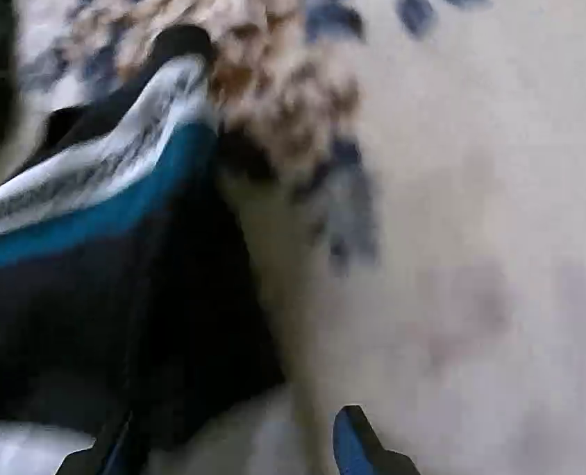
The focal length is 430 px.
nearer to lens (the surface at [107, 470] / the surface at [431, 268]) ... The surface at [107, 470].
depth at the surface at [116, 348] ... 11.6 cm.
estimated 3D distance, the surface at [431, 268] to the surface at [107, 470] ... 11.0 cm.
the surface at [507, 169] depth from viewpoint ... 12.8 cm.
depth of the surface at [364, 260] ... 14.1 cm.
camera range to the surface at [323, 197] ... 15.0 cm.
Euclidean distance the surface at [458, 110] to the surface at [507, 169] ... 2.6 cm.
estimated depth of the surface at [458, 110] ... 13.7 cm.
